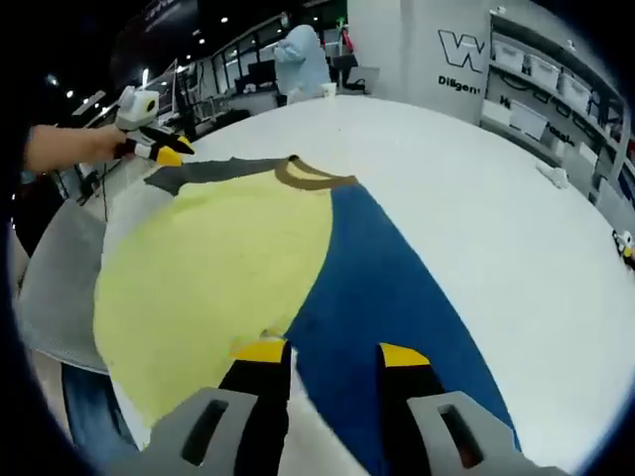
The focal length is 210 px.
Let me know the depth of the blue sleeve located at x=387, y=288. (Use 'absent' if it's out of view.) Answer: 172 mm.
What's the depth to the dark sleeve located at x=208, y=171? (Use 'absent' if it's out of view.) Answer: 357 mm.
